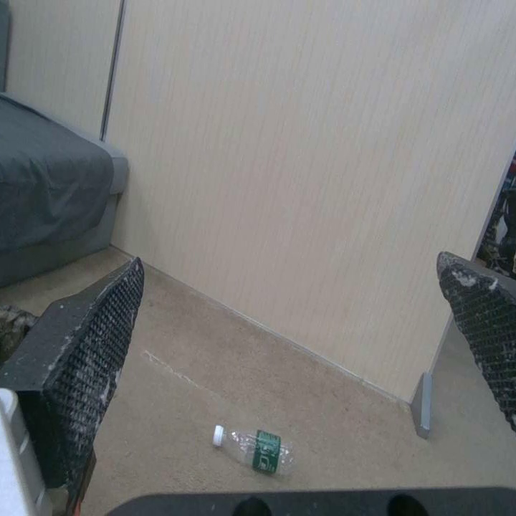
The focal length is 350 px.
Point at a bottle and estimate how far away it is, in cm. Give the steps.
Pixel: (261, 450)
Edge pixels: (214, 435), (293, 461)
Apparent span = √((293 − 214)² + (461 − 435)²) = 83 px
True span ≈ 19.7 cm
Depth = focal length × true span / apparent span = 350 × 19.7 / 83 = 83.1 cm
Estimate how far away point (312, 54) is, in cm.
110.6
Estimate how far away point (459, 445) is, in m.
1.177
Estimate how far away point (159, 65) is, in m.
1.238
